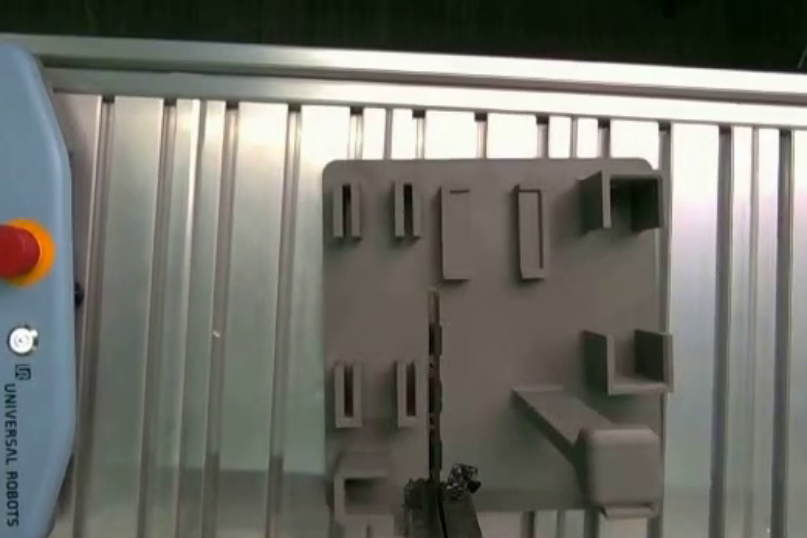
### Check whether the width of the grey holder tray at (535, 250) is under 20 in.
Yes

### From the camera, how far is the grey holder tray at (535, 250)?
Approximately 37.2 cm

